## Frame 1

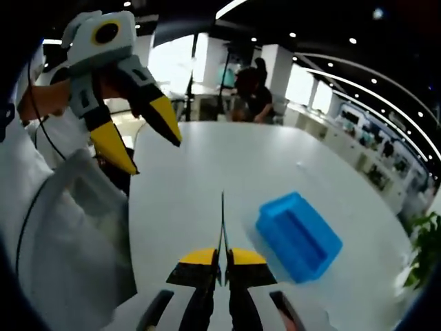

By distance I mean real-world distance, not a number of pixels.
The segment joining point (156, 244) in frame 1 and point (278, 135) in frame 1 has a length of seventy-seven centimetres.
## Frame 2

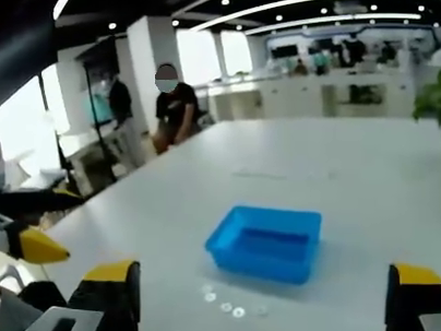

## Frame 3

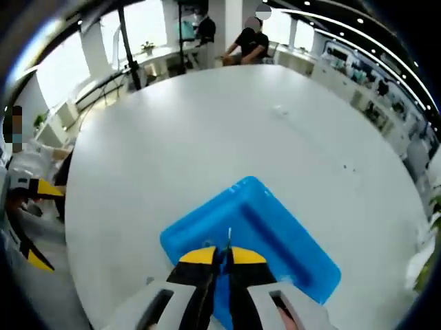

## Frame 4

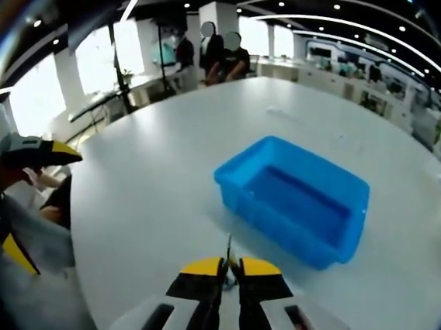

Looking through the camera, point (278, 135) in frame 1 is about seventy-five centimetres away.
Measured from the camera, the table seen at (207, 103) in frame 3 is thirty-six centimetres away.
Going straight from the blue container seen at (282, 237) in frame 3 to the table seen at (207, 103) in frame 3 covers thirty-six centimetres.
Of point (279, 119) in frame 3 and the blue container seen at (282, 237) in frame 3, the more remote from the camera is point (279, 119) in frame 3.
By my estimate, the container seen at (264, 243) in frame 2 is forty centimetres from the camera.
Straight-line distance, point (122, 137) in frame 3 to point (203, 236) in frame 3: thirty-one centimetres.
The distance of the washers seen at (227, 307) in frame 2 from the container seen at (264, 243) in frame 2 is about fifteen centimetres.
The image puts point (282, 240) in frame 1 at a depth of twenty-two centimetres.
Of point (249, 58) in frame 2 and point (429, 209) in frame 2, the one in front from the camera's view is point (429, 209) in frame 2.
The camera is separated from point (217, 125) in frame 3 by thirty centimetres.
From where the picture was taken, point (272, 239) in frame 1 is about twenty-four centimetres away.
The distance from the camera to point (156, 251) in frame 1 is twenty-one centimetres.
